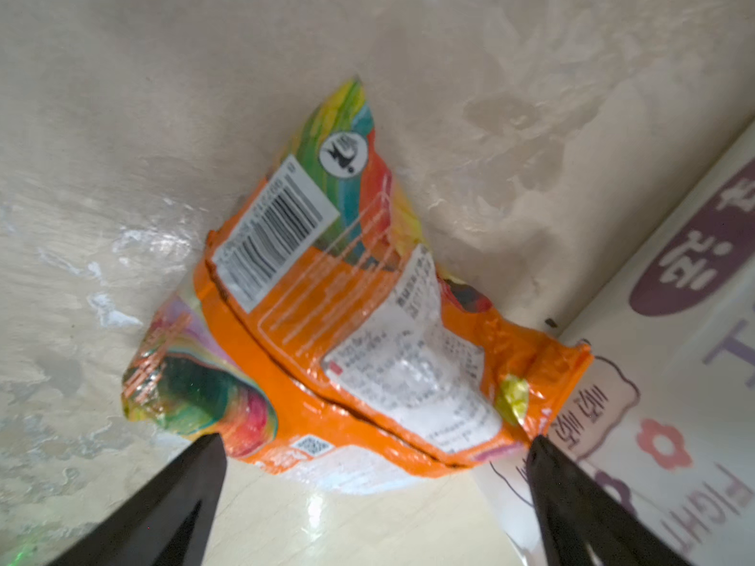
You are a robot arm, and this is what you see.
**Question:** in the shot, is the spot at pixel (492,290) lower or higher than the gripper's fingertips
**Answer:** higher

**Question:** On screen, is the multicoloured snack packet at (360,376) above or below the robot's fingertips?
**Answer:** above

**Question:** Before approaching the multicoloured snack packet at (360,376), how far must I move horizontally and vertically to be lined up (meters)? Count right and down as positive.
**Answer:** [-0.002, -0.026]

